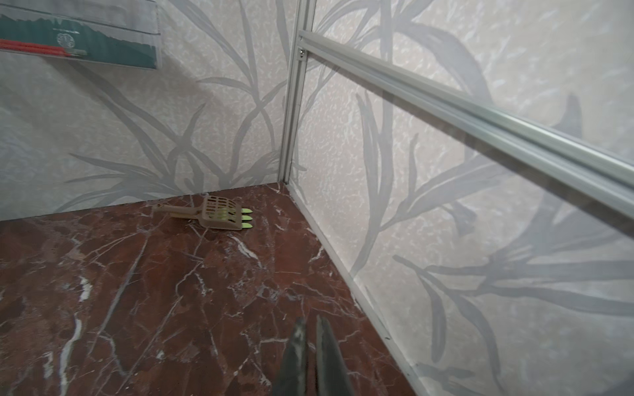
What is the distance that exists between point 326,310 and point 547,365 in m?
0.31

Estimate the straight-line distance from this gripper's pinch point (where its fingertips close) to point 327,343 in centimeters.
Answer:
2.0

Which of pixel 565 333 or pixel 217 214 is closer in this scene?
pixel 565 333

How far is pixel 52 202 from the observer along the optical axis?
524 mm

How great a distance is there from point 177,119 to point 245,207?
26.3 centimetres

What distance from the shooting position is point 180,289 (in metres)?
0.43

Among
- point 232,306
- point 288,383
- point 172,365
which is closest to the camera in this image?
point 288,383

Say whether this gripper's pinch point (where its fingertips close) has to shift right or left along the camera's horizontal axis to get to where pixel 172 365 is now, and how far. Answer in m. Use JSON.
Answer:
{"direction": "left", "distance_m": 0.213}

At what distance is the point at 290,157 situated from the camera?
0.73 metres

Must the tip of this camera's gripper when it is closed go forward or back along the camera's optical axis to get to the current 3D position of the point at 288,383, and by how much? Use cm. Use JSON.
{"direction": "back", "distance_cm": 3.4}

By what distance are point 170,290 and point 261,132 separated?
0.44m

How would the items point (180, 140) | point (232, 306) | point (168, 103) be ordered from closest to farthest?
point (232, 306), point (168, 103), point (180, 140)

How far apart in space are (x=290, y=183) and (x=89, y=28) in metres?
0.55

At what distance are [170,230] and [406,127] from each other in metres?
0.54

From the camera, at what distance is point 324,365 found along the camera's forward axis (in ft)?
0.22

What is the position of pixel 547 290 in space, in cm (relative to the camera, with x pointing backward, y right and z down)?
(-24.8, 26.6, 9.5)

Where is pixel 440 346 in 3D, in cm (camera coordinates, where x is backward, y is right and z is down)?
(-37.0, 21.8, 22.9)

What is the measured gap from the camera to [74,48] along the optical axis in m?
0.33

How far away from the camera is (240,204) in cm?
63.2

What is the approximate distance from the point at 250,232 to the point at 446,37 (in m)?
0.51

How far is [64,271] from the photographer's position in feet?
1.35

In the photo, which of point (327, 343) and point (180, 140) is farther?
point (180, 140)

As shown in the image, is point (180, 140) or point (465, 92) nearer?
point (465, 92)

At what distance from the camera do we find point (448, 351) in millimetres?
358

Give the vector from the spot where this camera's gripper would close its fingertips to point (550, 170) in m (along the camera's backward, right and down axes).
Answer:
(-0.110, 0.222, -0.076)

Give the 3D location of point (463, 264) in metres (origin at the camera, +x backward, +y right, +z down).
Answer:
(-0.322, 0.223, 0.088)

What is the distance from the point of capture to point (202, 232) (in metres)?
0.54
